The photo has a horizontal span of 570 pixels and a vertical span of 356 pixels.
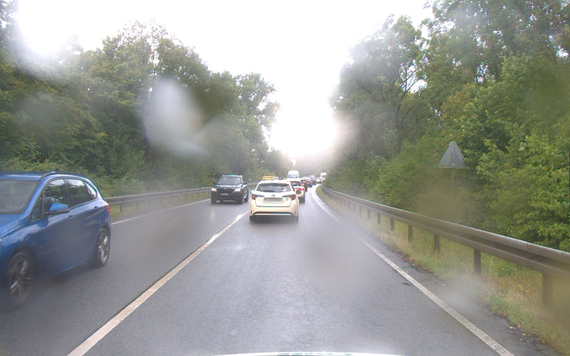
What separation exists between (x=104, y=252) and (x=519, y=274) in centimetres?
692

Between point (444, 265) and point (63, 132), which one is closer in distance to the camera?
point (444, 265)

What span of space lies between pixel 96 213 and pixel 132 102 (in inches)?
951

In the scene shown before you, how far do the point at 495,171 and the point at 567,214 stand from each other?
353 centimetres

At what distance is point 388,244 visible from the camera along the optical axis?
36.9 feet

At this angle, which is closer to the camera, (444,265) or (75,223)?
(75,223)

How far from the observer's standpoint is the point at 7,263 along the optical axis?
5716mm

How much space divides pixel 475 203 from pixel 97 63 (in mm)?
26197

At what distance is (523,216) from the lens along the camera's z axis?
29.1 ft

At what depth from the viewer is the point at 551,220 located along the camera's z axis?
27.1 feet

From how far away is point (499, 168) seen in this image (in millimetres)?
11223

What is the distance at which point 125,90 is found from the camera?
3021cm

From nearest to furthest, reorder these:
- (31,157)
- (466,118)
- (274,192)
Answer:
1. (466,118)
2. (274,192)
3. (31,157)

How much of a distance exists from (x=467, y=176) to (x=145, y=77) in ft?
80.5

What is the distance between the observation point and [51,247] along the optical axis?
248 inches

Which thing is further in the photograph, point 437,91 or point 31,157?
point 437,91

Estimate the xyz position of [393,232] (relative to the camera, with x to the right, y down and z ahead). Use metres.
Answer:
(2.82, 1.49, 13.05)

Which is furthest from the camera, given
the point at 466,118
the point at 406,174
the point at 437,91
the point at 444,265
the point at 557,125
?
the point at 437,91

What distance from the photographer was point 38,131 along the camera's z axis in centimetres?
2020

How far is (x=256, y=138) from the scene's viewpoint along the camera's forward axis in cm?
7354

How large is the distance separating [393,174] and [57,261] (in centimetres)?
1700

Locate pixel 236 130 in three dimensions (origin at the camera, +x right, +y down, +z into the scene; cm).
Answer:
(-727, -578, 6553)

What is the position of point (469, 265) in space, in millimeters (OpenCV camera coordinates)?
(3022, 1449, 8055)
